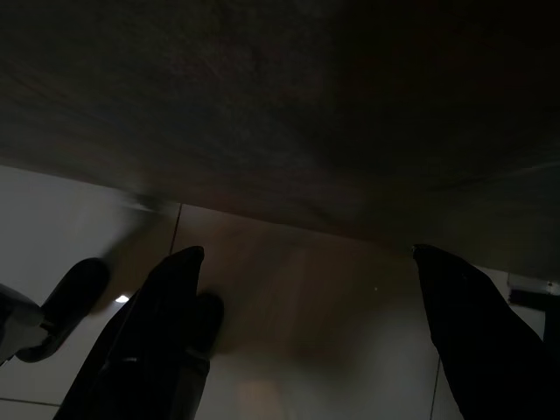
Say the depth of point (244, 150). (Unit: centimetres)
Looks like 18.9 cm.
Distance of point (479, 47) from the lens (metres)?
Around 0.083 m.
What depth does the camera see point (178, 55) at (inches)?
Around 4.5 in.
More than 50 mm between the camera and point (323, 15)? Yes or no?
yes
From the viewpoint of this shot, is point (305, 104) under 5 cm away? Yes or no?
no
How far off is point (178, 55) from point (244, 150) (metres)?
~0.079 m
